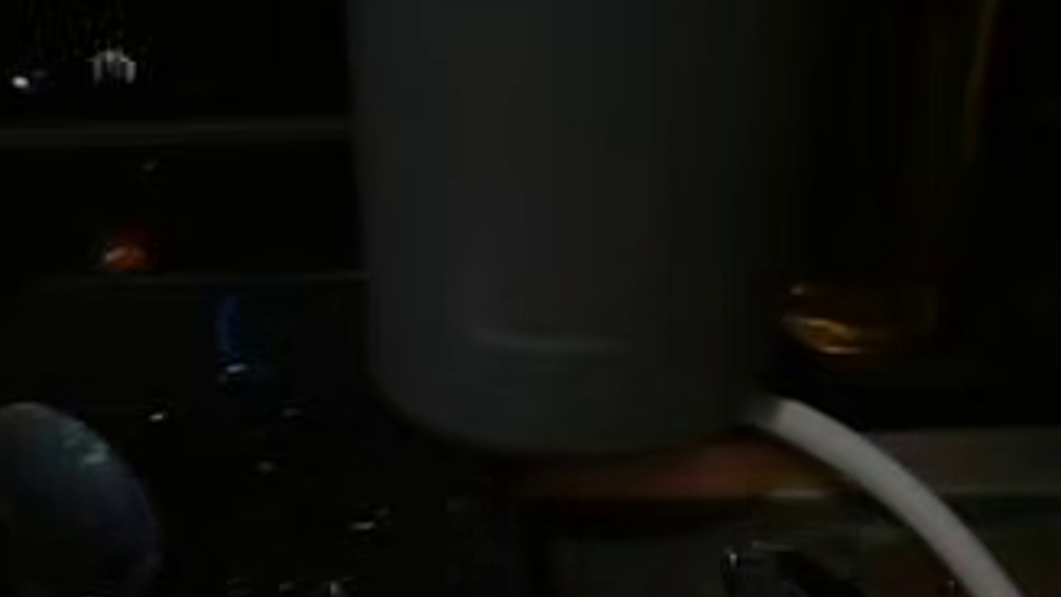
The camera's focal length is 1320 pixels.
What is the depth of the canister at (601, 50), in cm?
30.2
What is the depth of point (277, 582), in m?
0.268
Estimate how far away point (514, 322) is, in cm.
30.7
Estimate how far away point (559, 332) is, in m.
0.305
